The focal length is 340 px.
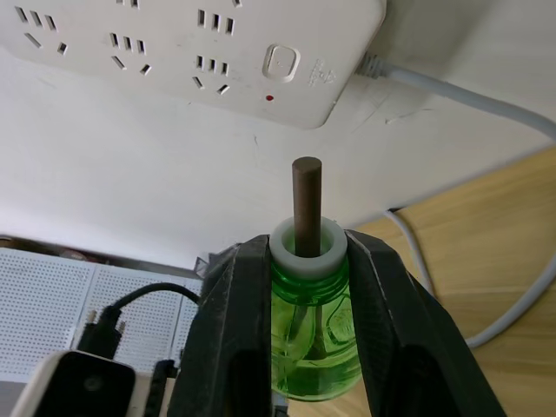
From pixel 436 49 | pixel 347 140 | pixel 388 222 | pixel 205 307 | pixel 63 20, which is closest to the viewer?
pixel 205 307

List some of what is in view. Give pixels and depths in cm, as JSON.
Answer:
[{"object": "brown wick", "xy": [305, 203], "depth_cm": 8.5}, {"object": "green liquid bottle", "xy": [308, 339], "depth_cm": 9.8}]

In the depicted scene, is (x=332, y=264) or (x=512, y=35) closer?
(x=332, y=264)

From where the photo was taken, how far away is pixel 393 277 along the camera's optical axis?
0.238ft

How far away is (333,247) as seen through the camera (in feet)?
0.296

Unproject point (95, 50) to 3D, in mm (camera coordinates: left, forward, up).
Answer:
(87, 157, 76)

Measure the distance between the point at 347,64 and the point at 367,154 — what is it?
0.581 ft

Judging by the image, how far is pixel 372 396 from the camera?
7.3 centimetres

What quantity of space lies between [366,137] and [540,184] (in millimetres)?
137

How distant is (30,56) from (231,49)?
10.3 centimetres

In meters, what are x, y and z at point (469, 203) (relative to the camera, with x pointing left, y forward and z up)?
(-0.180, 0.318, 0.007)

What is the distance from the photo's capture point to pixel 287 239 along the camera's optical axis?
9.6cm

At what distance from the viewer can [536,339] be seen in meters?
0.225

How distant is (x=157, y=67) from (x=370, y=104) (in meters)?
0.146

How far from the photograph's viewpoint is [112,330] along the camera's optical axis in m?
0.200

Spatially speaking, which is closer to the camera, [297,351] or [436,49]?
[297,351]

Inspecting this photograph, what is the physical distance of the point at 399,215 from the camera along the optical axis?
16.52 inches

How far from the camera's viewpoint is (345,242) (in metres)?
0.091
